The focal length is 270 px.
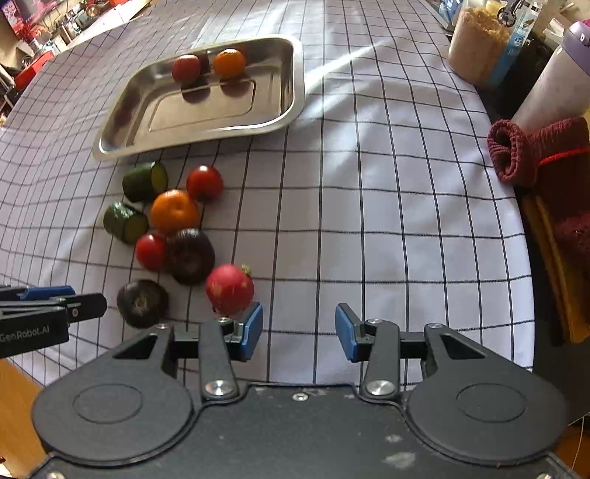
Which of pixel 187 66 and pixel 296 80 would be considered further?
pixel 187 66

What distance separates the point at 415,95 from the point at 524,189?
0.167 meters

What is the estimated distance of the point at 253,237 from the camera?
0.759ft

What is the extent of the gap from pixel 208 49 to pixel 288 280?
0.321 m

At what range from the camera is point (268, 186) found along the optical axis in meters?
0.246

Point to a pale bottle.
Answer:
(553,84)

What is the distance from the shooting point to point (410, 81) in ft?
0.915

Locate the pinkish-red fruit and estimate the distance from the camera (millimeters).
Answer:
(229, 289), 186 millimeters

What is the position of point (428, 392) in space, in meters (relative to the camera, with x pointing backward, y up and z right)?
(-0.052, -0.034, 0.029)

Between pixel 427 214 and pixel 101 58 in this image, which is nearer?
pixel 427 214

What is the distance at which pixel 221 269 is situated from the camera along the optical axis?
0.193 metres

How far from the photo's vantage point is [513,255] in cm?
20.5

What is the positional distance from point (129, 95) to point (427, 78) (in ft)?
1.329

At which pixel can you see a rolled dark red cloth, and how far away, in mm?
(516, 151), 196 mm

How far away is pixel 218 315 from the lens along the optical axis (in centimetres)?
21.1

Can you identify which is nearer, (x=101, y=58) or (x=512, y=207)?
(x=512, y=207)

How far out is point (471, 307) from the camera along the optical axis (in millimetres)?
199

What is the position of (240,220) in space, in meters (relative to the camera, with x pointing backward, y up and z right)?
(-0.237, 0.021, -0.053)

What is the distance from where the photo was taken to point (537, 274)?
197 mm

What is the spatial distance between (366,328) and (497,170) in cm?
24.8
